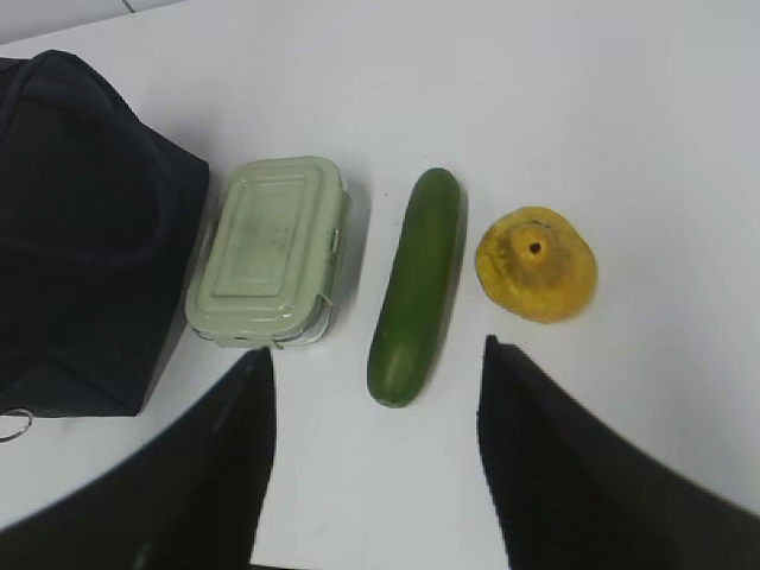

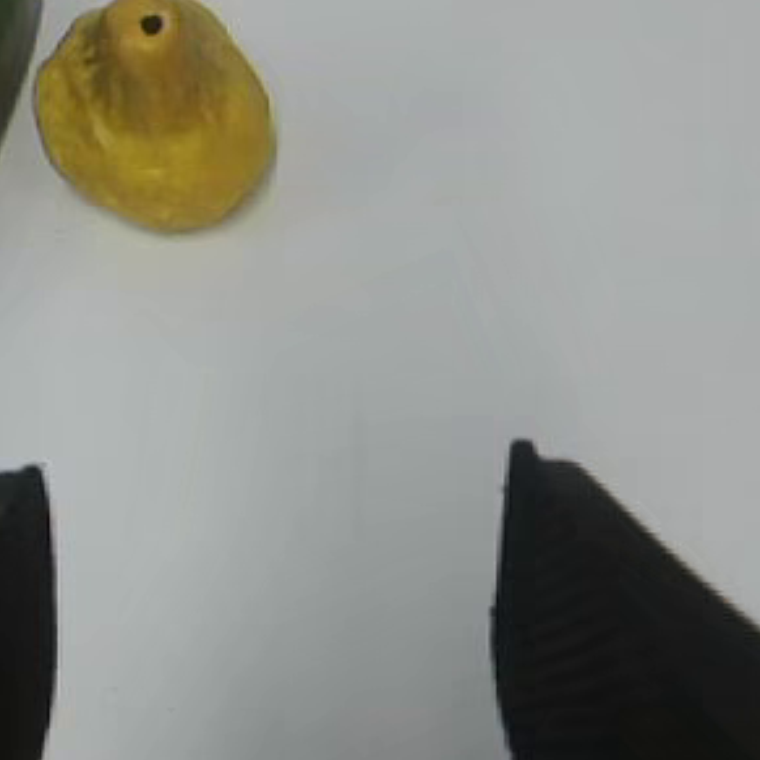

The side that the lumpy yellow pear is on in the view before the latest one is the right.
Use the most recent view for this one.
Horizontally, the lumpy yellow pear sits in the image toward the left.
